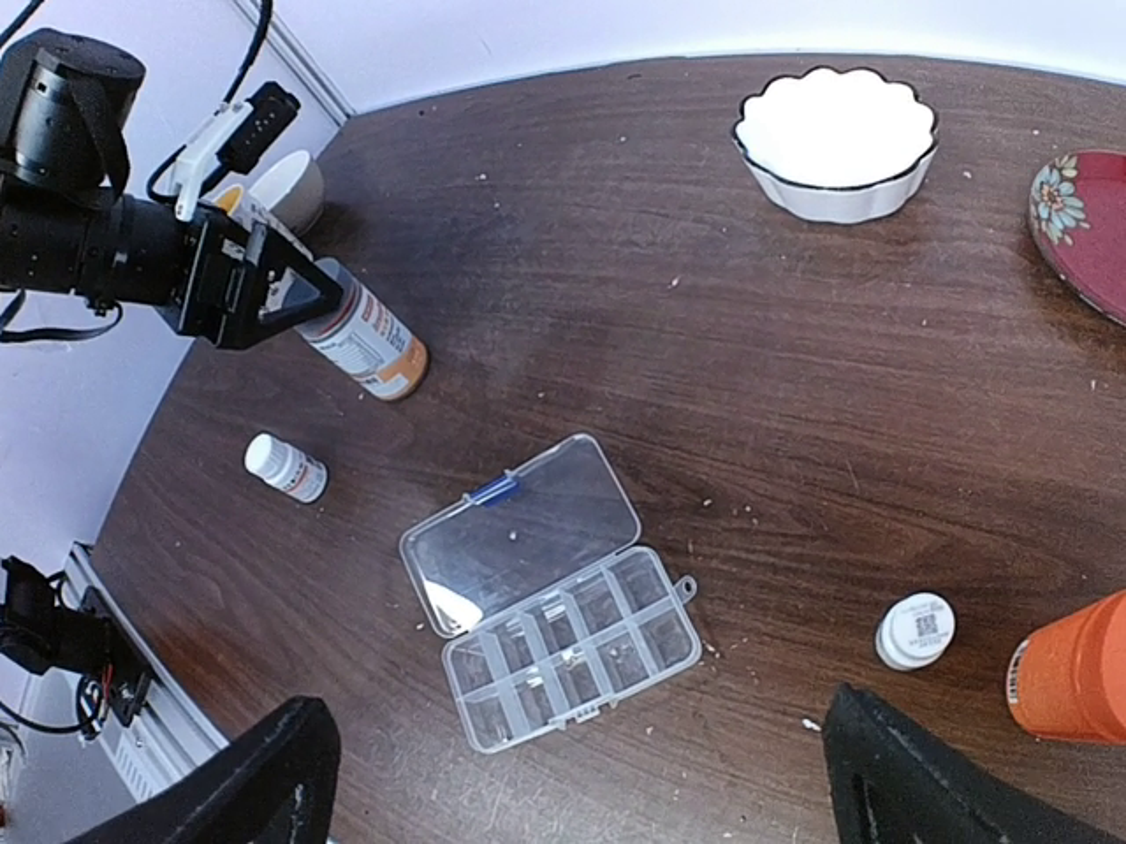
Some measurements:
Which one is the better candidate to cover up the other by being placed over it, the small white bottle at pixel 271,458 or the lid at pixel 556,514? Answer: the lid
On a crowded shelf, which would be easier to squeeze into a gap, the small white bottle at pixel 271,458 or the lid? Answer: the small white bottle
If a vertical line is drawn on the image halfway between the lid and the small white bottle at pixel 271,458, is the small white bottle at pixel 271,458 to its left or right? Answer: left
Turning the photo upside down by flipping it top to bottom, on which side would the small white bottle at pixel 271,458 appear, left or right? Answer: left
